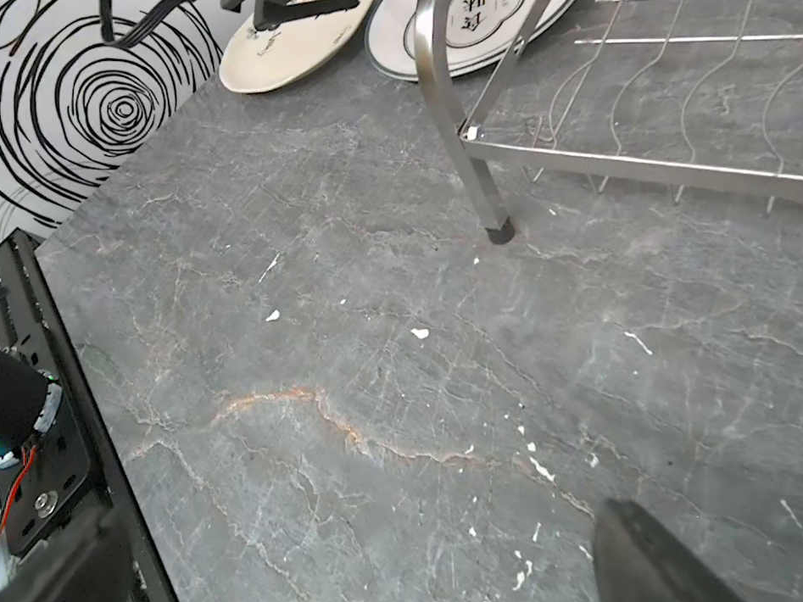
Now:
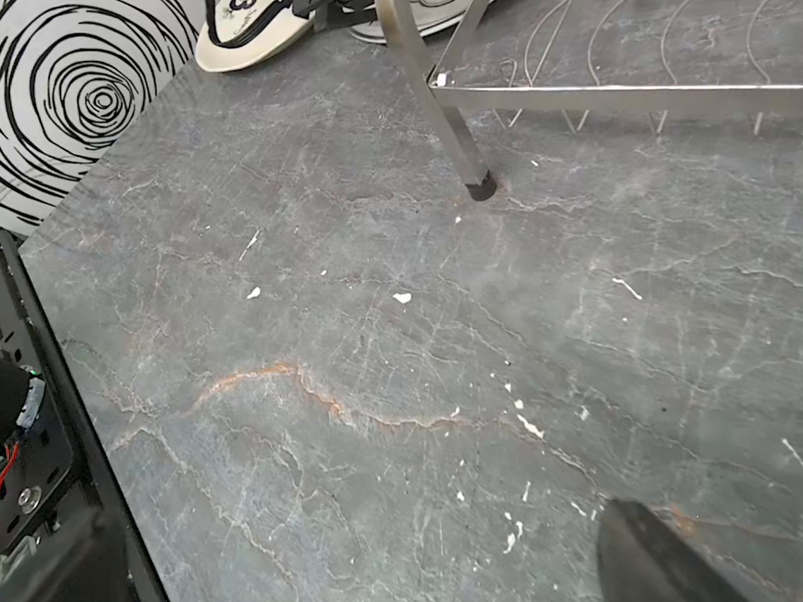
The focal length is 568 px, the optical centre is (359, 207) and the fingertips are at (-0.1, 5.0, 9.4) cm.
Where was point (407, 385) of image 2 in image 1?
[423, 420]
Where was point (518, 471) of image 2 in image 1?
[529, 512]
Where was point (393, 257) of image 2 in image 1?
[412, 292]
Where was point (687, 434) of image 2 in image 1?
[691, 488]
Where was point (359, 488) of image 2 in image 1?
[374, 517]
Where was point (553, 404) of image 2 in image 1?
[564, 450]
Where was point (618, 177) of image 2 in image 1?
[633, 233]
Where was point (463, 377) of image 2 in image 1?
[478, 416]
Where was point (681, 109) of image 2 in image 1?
[697, 182]
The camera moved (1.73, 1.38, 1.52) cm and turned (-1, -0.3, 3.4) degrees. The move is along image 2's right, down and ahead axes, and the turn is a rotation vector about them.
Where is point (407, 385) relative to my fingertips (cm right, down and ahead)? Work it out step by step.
Same point in image 1: (423, 420)
Lens distortion: small
With the camera's turn undone = (423, 420) rotated by (1, 0.3, -3.4) degrees = (438, 405)
Shift in x = 438 - 407 = 31 px
Pixels from centre = 438 - 359 = 79 px
Depth = (focal length * move right - pixels from centre * move ahead) / shift = (568 * 1.73 - 79 * 1.52) / 31 = (982.64 - 120.08) / 31 = 862.56 / 31 = 27.8 cm
Right of the camera ~ 2.4 cm
Down from the camera ~ 8.2 cm
From the fingertips = (right, down, depth) - fingertips = (2.4, 8.2, 27.8) - (-0.1, 5.0, 9.4) = (2.5, 3.2, 18.4) cm
Is that point where the fingertips would close? no
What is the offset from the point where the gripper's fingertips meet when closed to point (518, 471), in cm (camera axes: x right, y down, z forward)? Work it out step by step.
Same point in image 1: (529, 512)
Lens distortion: small
With the camera's turn undone = (529, 512) rotated by (1, 0.3, -3.4) degrees = (548, 489)
Shift in x = 548 - 518 = 30 px
Pixels from centre = 548 - 359 = 189 px
Depth = (focal length * move right - pixels from centre * move ahead) / shift = (568 * 1.73 - 189 * 1.52) / 30 = (982.64 - 287.28) / 30 = 695.36 / 30 = 23.2 cm
Right of the camera ~ 6.5 cm
Down from the camera ~ 10.1 cm
From the fingertips = (right, down, depth) - fingertips = (6.5, 10.1, 23.2) - (-0.1, 5.0, 9.4) = (6.6, 5.1, 13.8) cm
Is that point where the fingertips would close? no
